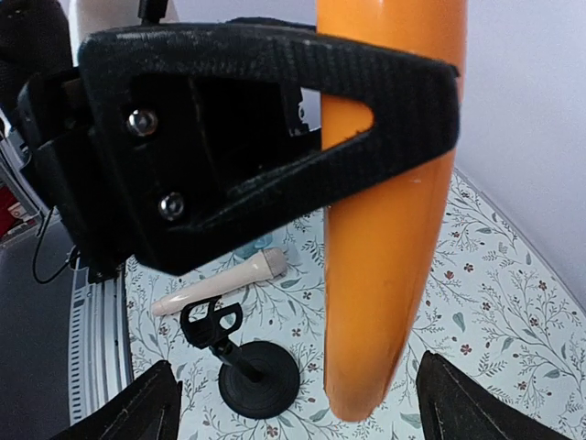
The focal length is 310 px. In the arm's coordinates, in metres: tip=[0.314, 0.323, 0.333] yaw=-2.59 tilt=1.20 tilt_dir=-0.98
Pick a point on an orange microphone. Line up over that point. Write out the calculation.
Orange microphone: at (383, 229)
Going straight down, the gripper lands at: (327, 434)
Offset right in the picture ≈ 0.025 m
Offset up in the picture ≈ 0.015 m
Picture right, in the arm's axes = (cos(yaw), sin(yaw)) = (cos(-2.59), sin(-2.59)) = (-0.852, -0.524)
Picture up, in the arm's axes = (-sin(yaw), cos(yaw)) = (0.524, -0.852)
Move = offset right × picture right + offset up × picture up = 0.025 × (-0.852, -0.524) + 0.015 × (0.524, -0.852) = (-0.013, -0.026) m
New position = tip + move = (0.314, 0.323) + (-0.013, -0.026) = (0.301, 0.297) m
Distance to move = √((-0.013)² + (-0.026)²) = 0.029 m
Lined up before moving (within 0.02 m)? 0.029 ≥ 0.02, so no
